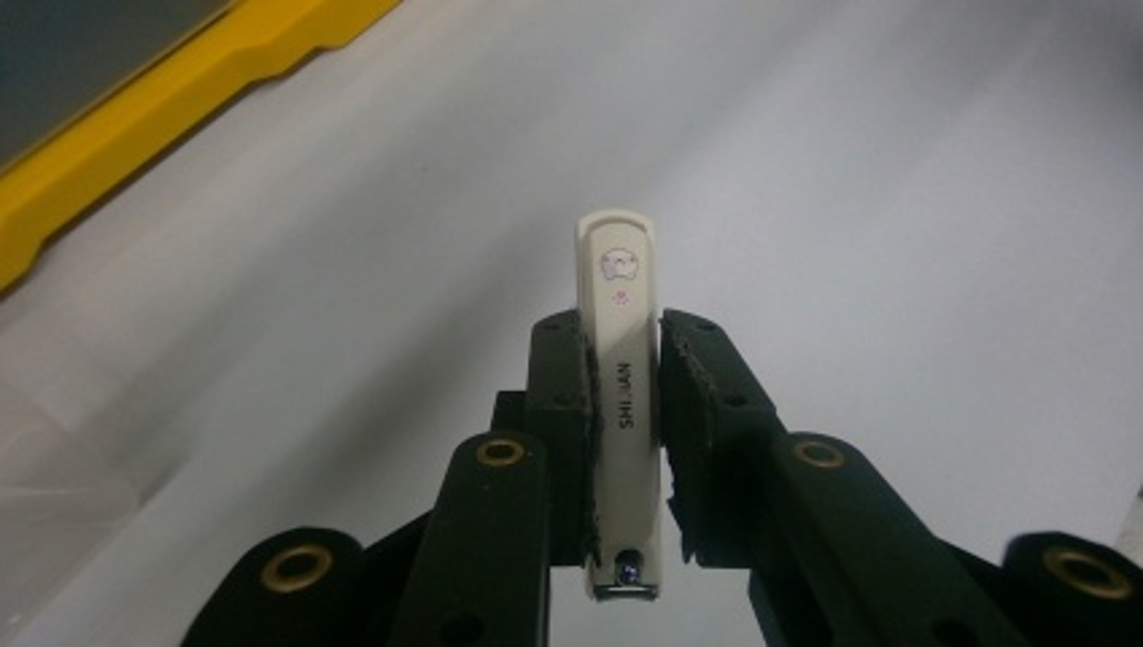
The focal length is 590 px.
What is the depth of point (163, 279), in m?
0.181
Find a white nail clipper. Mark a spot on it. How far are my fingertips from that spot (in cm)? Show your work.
Where the fingertips would meet: at (621, 362), depth ≈ 11.4 cm
White nail clipper: at (613, 235), depth ≈ 9.2 cm
Forward = object depth − fingertip depth = 9.2 − 11.4 = -2.2 cm
Right of the fingertips ≈ -0.3 cm
Down from the fingertips ≈ -2.1 cm
Straight-line distance = √(forward² + right² + down²) = √((-2.2)² + (-0.3)² + (-2.1)²) = 3.1 cm
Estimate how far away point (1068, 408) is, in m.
0.207
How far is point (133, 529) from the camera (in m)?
0.162
